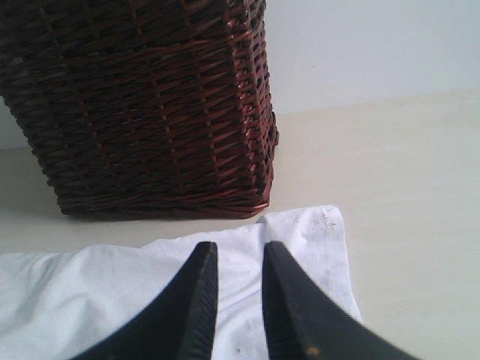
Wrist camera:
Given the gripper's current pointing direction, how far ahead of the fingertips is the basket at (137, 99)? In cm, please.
27.0
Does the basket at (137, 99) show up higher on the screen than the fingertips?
yes
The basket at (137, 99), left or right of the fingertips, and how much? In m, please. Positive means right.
-0.099
